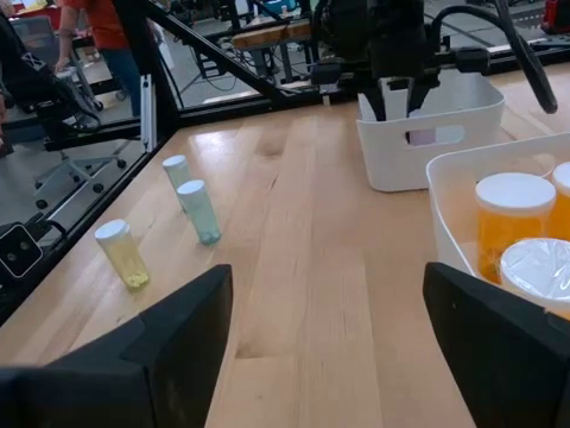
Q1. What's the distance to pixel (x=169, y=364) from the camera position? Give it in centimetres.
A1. 6.7 centimetres

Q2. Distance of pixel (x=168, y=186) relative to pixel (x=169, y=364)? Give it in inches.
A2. 19.7 inches

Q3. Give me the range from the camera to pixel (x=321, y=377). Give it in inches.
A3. 9.4 inches

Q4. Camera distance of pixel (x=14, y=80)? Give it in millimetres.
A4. 720 millimetres

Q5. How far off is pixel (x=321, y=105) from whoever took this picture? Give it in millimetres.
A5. 709 millimetres

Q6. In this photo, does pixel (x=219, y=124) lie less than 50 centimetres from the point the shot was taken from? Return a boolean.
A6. false

